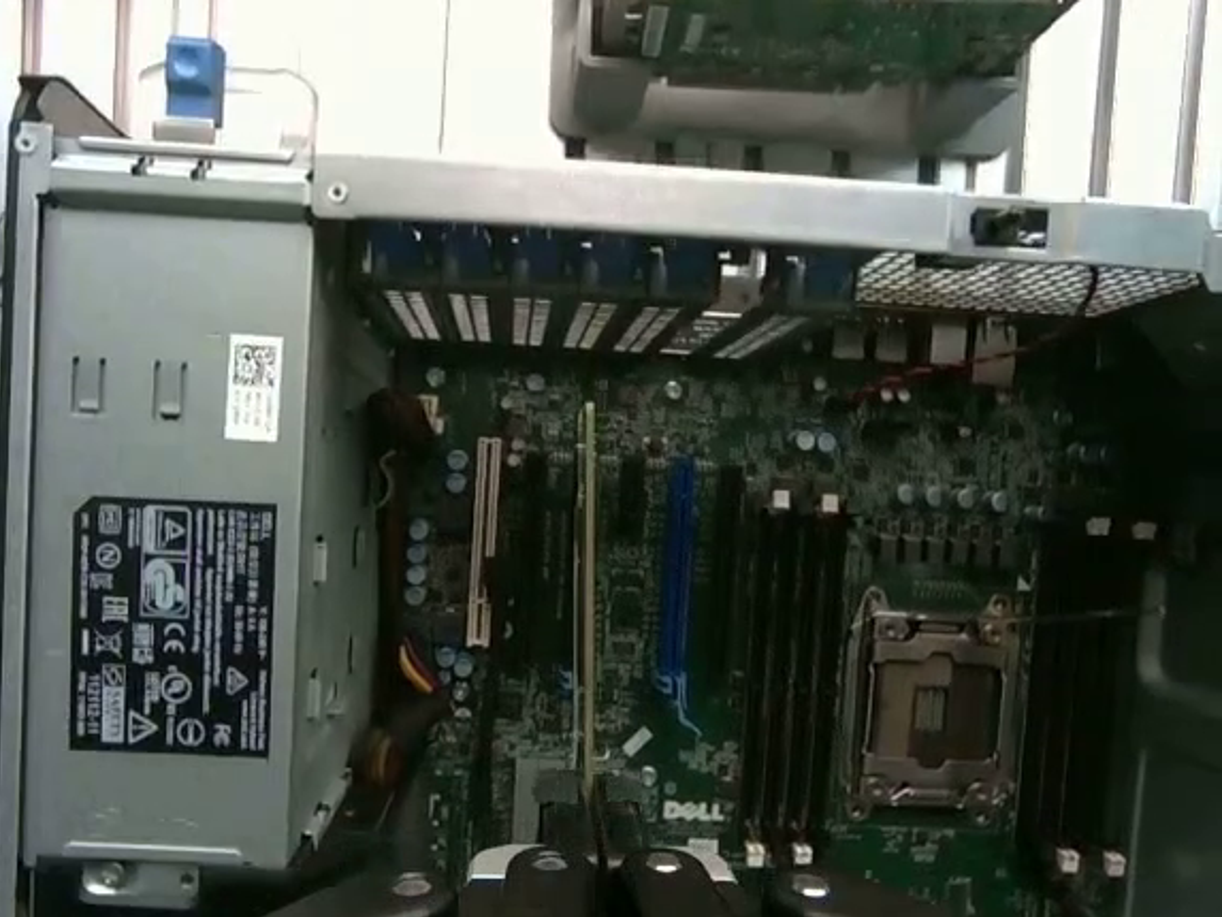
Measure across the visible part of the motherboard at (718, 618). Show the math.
True size ~ 30.6 cm
Edge pixels: (401, 579), (1093, 666)
Size in pixels = sqrt((1093 - 401)**2 + (666 - 579)**2) = 697 px
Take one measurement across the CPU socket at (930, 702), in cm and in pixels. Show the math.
True size ~ 8.5 cm
Edge pixels: (927, 807), (934, 613)
Size in pixels = sqrt((934 - 927)**2 + (807 - 613)**2) = 194 px
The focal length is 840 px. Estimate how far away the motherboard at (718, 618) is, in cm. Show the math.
Depth = focal length * true size / size in pixels = 840 * 30.6 / 697 = 36.9 cm
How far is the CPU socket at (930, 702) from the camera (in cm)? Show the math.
Depth = focal length * true size / size in pixels = 840 * 8.5 / 194 = 36.8 cm
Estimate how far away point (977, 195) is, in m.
0.20
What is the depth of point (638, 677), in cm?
36.3
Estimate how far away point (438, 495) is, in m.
0.36
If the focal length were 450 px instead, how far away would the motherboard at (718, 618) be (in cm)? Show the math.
Depth = focal length * true size / size in pixels = 450 * 30.6 / 697 = 19.8 cm
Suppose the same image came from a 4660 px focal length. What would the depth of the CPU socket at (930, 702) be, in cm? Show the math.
Depth = focal length * true size / size in pixels = 4660 * 8.5 / 194 = 204.2 cm
